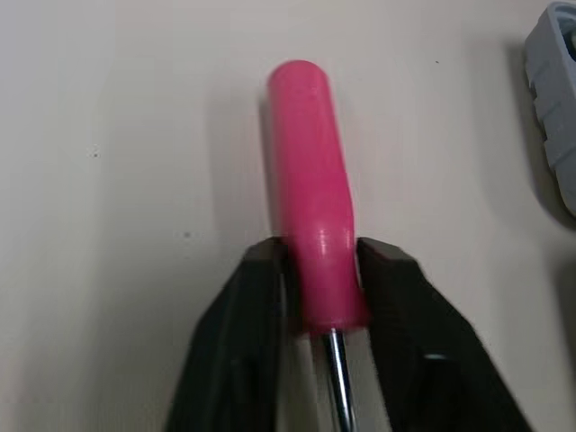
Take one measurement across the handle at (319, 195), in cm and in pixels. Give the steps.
Real span ≈ 2.0 cm
Opposite edges: (279, 201), (350, 191)
Apparent span = √((350 - 279)² + (201 - 191)²) = 72 px
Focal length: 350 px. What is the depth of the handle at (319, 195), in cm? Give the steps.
Depth = focal length × real span / apparent span = 350 × 2.0 / 72 = 9.7 cm
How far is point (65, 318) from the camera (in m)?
0.093
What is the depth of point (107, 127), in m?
0.114
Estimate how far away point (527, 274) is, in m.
0.115
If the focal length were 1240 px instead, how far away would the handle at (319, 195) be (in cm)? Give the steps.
Depth = focal length × real span / apparent span = 1240 × 2.0 / 72 = 34.4 cm
